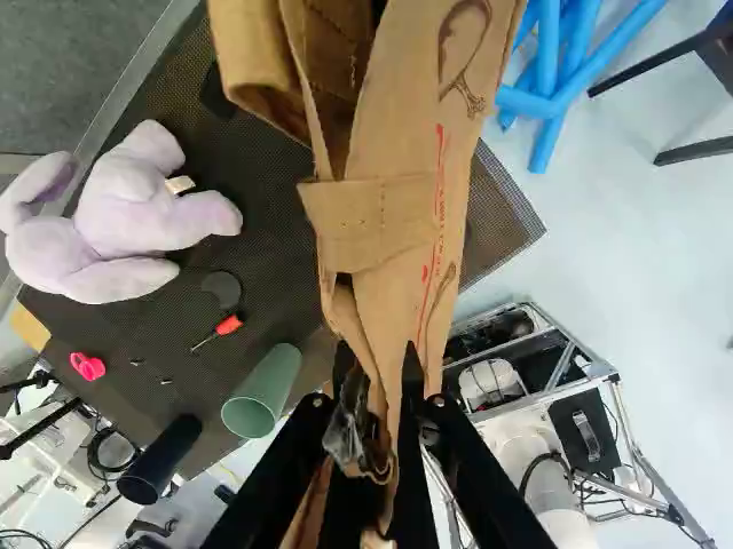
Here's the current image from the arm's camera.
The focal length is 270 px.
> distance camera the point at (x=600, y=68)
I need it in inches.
29.0
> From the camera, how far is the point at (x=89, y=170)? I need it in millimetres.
486
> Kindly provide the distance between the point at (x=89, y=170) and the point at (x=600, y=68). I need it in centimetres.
124.3
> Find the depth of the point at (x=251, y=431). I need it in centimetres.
45.9
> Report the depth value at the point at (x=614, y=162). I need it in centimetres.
96.2
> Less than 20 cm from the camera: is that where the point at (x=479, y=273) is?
Nope.
